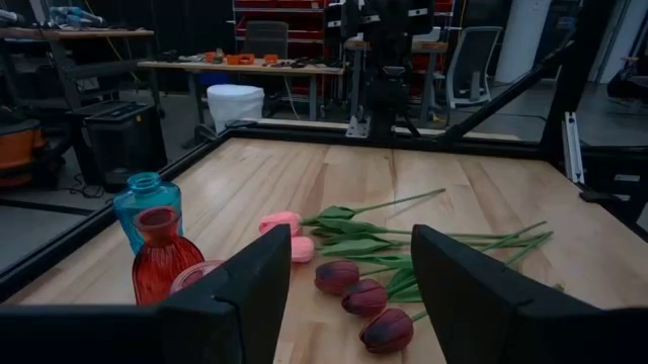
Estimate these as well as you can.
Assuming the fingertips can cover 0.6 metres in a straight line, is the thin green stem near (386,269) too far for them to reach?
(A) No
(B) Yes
(A)
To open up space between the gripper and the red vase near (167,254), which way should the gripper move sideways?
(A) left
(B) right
(B)
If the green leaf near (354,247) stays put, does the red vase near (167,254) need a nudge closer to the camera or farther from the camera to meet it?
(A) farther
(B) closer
(A)
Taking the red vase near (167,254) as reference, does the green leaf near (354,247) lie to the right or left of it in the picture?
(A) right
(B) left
(A)
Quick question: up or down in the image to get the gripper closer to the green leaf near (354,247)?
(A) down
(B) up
(A)
